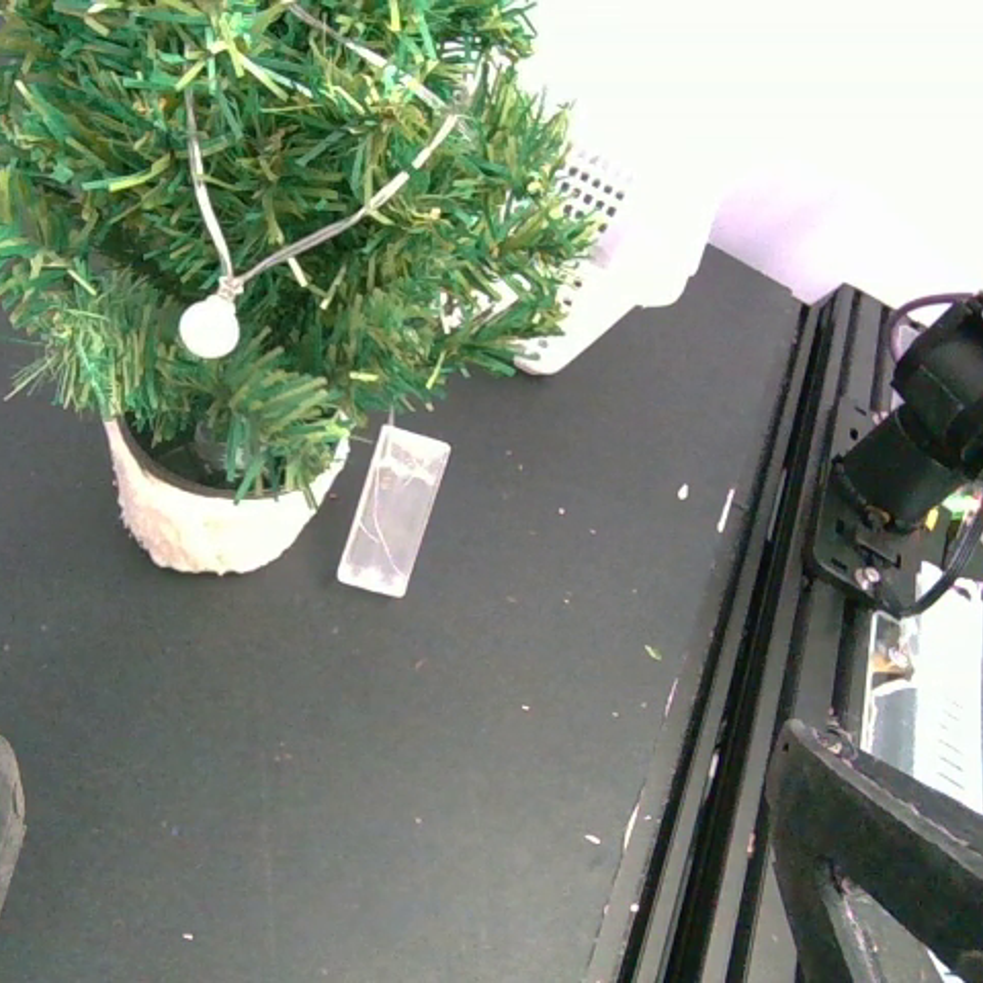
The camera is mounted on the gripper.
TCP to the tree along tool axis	0.13 meters.
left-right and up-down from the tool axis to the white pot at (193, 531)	Left: 0.09 meters; down: 0.08 meters.
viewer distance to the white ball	0.21 meters.
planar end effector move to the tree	Left: 0.02 meters; up: 0.07 meters.
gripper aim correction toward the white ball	Left: 0.05 meters; up: 0.02 meters.
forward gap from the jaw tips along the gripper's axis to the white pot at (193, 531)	0.22 meters.
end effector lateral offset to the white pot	Left: 0.09 meters.
